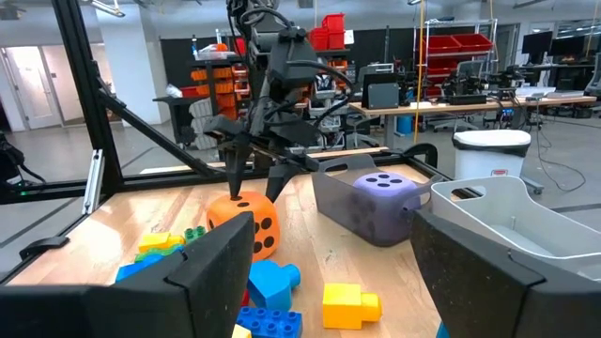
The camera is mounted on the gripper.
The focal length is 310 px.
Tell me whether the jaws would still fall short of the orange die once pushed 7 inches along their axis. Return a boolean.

true

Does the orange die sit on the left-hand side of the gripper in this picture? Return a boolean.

true

